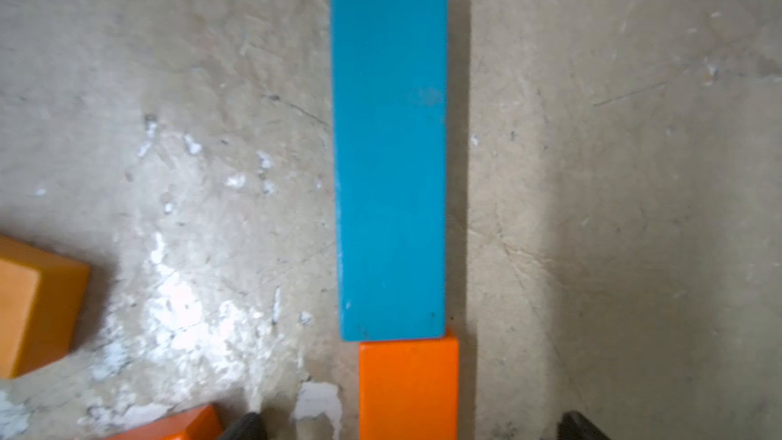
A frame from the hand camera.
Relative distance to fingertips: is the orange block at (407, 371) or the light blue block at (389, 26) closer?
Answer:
The orange block
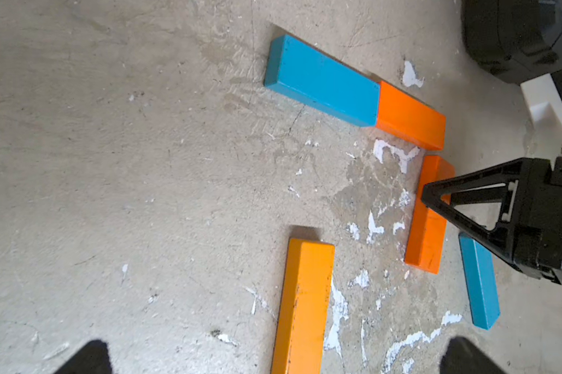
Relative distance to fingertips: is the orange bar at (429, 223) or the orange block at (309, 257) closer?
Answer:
The orange block
